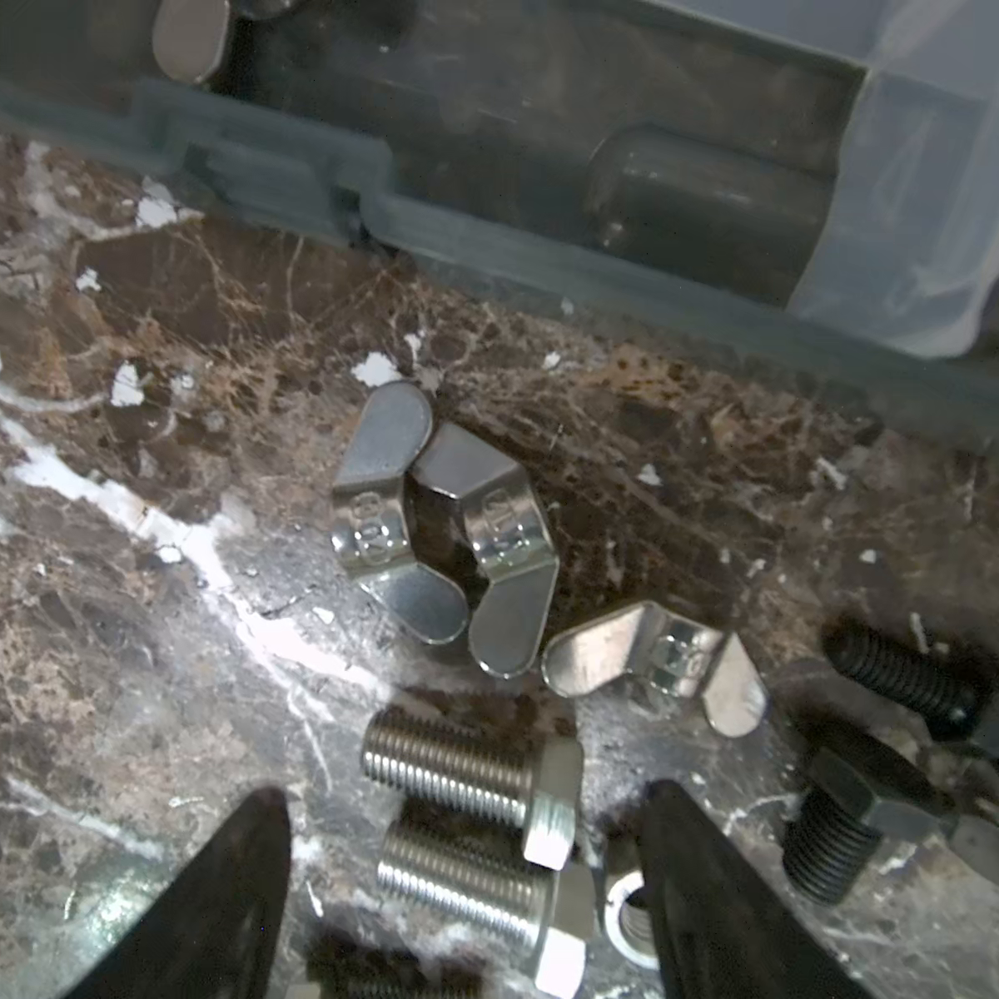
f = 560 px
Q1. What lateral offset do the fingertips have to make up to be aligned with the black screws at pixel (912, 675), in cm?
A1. In the left-right direction, the black screws at pixel (912, 675) is displaced from the claw by 9.3 cm right.

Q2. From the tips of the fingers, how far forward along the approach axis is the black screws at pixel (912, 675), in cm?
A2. The approach depth from the fingertips to the black screws at pixel (912, 675) is about 2.8 cm.

